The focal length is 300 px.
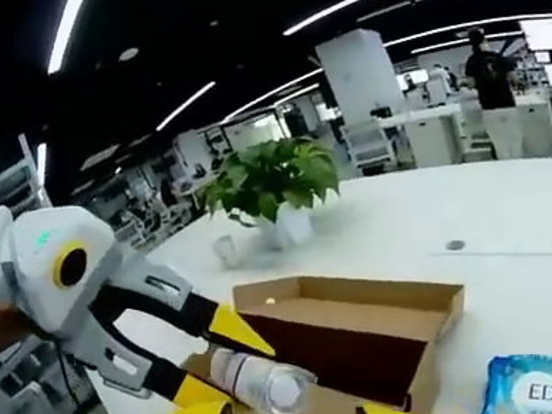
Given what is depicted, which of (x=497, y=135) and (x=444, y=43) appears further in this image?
(x=444, y=43)

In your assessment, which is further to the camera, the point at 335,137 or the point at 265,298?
the point at 335,137

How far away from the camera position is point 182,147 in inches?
239.61

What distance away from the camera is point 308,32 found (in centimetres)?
464.1

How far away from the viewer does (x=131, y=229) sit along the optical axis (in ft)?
16.224

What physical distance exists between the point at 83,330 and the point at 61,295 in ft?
0.120

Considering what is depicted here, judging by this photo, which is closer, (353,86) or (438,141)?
(438,141)

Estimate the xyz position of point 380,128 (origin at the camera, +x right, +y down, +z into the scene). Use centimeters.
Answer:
(114.7, -91.6, 318.8)

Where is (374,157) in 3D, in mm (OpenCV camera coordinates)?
(1112, -598, 3307)

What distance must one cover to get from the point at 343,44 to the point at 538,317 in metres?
5.848

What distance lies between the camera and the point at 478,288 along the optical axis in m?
0.368

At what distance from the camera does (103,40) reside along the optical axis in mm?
2650

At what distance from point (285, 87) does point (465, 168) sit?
5.490m

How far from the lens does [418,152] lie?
9.713ft

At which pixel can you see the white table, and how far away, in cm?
(505, 218), 50.6 cm

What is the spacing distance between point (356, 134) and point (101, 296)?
346.6cm

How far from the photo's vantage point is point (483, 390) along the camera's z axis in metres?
0.218

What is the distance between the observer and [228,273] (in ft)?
2.737

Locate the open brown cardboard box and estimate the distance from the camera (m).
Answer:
(343, 340), 0.297 m
